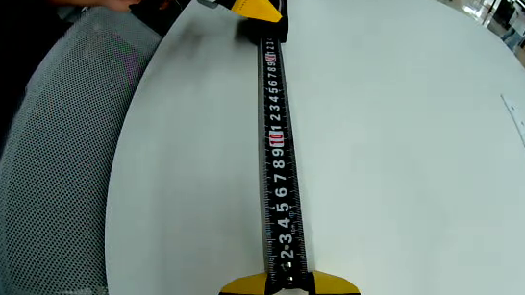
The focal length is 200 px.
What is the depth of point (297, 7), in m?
0.224
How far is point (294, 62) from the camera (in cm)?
18.1
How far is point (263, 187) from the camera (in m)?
0.125
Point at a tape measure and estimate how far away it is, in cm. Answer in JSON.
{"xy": [283, 225], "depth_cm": 11.7}
